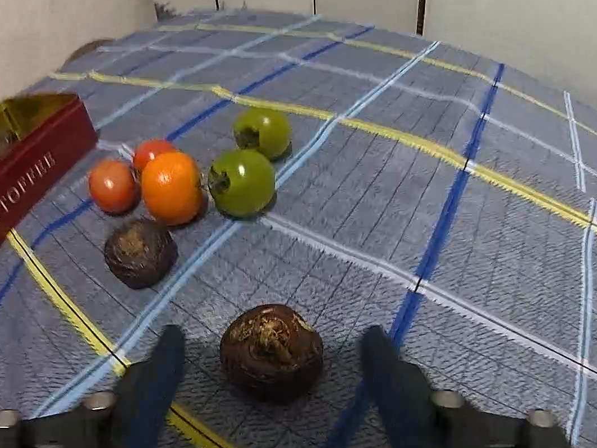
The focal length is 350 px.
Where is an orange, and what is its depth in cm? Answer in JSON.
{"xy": [169, 179], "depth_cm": 16.9}
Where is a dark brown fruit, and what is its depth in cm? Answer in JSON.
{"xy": [269, 353], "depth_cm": 11.6}
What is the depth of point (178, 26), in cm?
53.9
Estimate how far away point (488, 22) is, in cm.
53.3
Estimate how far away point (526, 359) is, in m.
0.121
